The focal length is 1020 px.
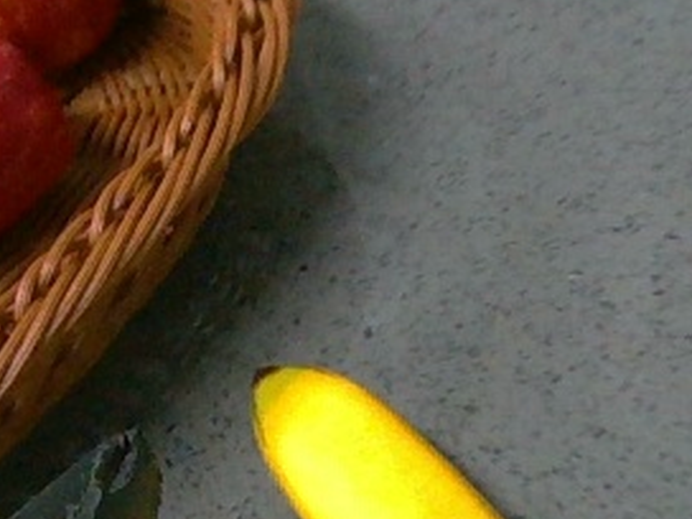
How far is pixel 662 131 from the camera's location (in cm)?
32.0

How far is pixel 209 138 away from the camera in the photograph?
26.1 centimetres

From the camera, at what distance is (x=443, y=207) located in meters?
0.317

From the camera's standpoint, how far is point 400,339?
28.9cm

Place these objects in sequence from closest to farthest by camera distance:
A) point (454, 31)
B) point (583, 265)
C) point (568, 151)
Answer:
1. point (583, 265)
2. point (568, 151)
3. point (454, 31)

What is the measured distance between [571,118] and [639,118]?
0.074ft

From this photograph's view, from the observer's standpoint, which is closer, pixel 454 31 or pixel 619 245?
pixel 619 245

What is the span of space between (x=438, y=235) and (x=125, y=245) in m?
0.105

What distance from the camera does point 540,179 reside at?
317mm

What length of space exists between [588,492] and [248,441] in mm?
91

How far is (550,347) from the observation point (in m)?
0.277

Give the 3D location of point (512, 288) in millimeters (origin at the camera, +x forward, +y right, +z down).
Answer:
(292, 49, 8)

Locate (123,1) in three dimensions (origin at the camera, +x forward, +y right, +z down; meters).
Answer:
(0.382, -0.082, -0.096)

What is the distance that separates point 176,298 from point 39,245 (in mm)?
48

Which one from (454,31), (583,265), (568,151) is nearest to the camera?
(583,265)

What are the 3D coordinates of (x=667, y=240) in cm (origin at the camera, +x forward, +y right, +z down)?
(29.2, 9.5, -0.6)

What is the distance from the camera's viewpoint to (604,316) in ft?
0.918

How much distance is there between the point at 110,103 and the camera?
35.5 cm

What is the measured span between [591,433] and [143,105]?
0.615 ft

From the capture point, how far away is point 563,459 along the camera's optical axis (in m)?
0.255

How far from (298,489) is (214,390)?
0.063 metres

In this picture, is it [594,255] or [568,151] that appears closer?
[594,255]

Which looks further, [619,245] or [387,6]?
[387,6]
